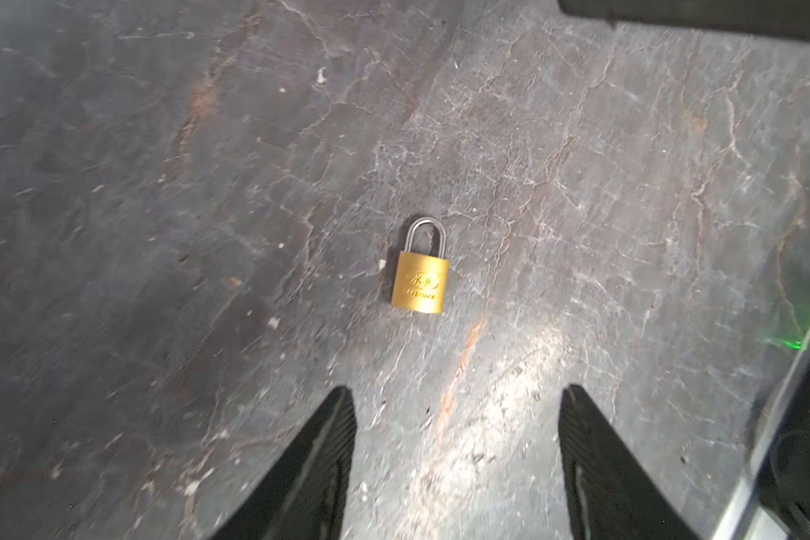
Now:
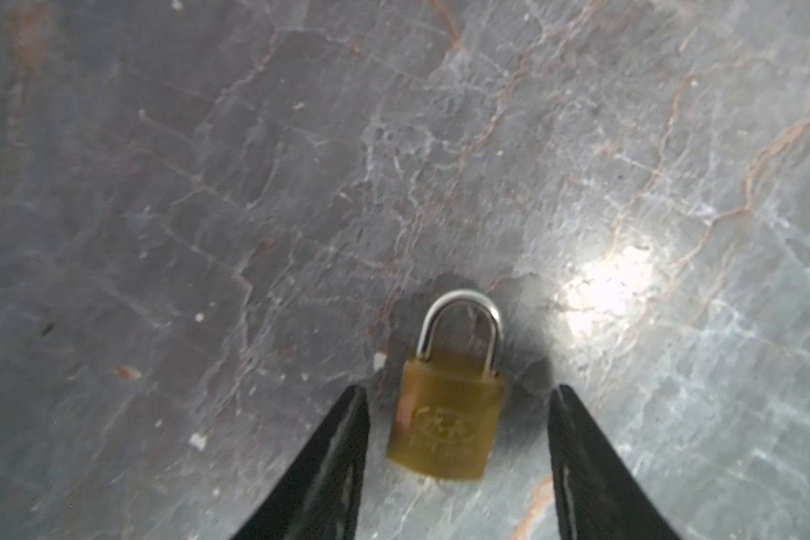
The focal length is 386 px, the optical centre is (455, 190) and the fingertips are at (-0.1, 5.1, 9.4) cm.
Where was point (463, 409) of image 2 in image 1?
[430, 269]
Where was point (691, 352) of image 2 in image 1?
[535, 249]
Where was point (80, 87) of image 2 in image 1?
[226, 126]
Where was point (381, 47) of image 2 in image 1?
[381, 111]
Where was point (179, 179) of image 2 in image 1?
[276, 171]
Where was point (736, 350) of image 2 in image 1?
[554, 247]
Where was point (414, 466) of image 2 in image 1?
[406, 307]
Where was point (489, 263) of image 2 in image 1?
[436, 209]
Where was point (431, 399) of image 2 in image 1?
[414, 266]
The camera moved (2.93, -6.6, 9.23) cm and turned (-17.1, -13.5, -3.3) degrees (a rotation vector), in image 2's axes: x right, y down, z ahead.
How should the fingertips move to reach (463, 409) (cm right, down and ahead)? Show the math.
In image 1: (430, 269)
Lens distortion: small
Without the rotation = (430, 269) rotated by (17.1, 13.5, 3.3) degrees = (521, 153)
Disparity in y = 153 − 409 = -256 px
Pixels from centre = 153 − 190 = -37 px
Depth = (focal length × move down − pixels from centre × move ahead) ÷ disparity = (386 × (-6.6) − (-37) × 9.23) ÷ (-256) = (-2547.6 − (-341.51)) ÷ (-256) = -2206.09 ÷ (-256) = 8.6 cm
Right of the camera ≈ 0.2 cm
Down from the camera ≈ 4.6 cm
Offset = (right, down, depth) − fingertips = (0.2, 4.6, 8.6) − (-0.1, 5.1, 9.4) = (0.3, -0.5, -0.8) cm
Would closing now pinch that exact spot? yes
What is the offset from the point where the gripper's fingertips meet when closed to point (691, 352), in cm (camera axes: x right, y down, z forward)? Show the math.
In image 1: (535, 249)
Lens distortion: small
Without the rotation = (535, 249) rotated by (17.1, 13.5, 3.3) degrees = (636, 140)
Disparity in y = 140 − 352 = -212 px
Pixels from centre = 140 − 190 = -50 px
Depth = (focal length × move down − pixels from centre × move ahead) ÷ disparity = (386 × (-6.6) − (-50) × 9.23) ÷ (-212) = (-2547.6 − (-461.5)) ÷ (-212) = -2086.1 ÷ (-212) = 9.8 cm
Right of the camera ≈ 6.0 cm
Down from the camera ≈ 3.9 cm
Offset = (right, down, depth) − fingertips = (6.0, 3.9, 9.8) − (-0.1, 5.1, 9.4) = (6.1, -1.2, 0.4) cm
Would closing now pinch that exact spot? no
